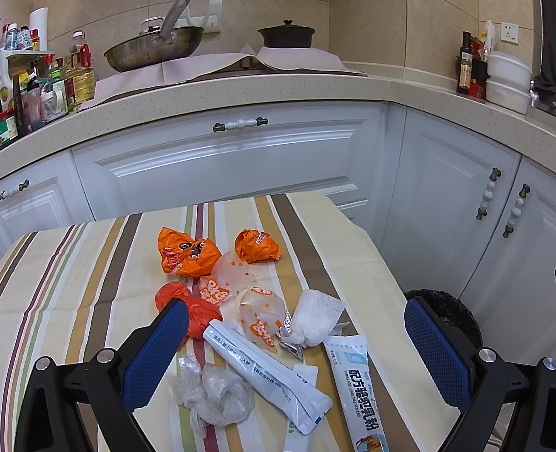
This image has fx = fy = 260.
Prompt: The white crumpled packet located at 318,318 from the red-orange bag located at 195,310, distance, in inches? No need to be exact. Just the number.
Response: 5

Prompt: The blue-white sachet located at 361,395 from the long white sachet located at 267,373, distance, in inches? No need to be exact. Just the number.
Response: 3

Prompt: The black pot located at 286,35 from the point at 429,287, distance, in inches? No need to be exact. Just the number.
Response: 35

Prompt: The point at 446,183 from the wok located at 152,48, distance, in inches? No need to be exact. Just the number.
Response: 32

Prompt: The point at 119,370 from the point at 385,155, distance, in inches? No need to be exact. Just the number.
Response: 31

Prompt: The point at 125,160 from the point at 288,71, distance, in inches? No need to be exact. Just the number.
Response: 16

